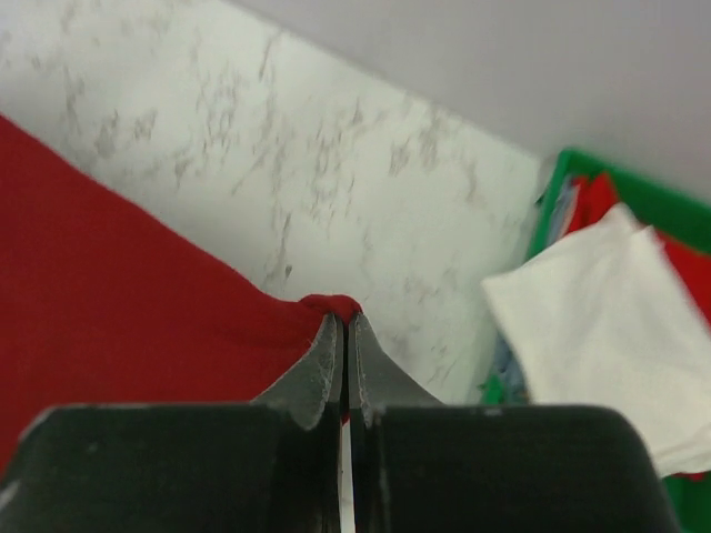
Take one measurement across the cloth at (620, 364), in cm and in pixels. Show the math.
Physical size ≈ 23.3 cm
Endpoints: (554, 245), (680, 471)
Size in the image = √((680 - 554)² + (471 - 245)²) = 259 px
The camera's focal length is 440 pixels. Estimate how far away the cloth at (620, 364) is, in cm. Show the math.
Depth = focal length · physical size / size in the image = 440 · 23.3 / 259 = 39.6 cm
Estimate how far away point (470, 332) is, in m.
0.487
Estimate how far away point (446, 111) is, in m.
0.608
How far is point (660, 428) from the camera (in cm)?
39.3
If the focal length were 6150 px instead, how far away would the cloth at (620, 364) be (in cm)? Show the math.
Depth = focal length · physical size / size in the image = 6150 · 23.3 / 259 = 553.3 cm
